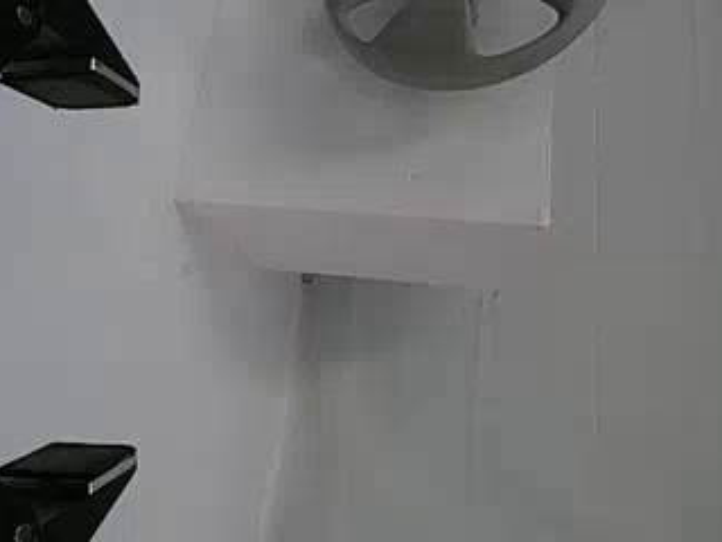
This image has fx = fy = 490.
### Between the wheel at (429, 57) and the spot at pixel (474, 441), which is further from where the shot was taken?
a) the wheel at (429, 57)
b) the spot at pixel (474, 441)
b

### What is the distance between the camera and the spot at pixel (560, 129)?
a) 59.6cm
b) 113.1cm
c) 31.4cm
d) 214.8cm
b

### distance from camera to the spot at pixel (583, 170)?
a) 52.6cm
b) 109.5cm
b

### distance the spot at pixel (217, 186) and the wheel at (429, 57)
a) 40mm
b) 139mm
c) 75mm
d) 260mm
d

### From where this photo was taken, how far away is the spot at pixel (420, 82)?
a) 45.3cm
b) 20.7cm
a

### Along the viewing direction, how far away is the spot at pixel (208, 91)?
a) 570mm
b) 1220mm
a

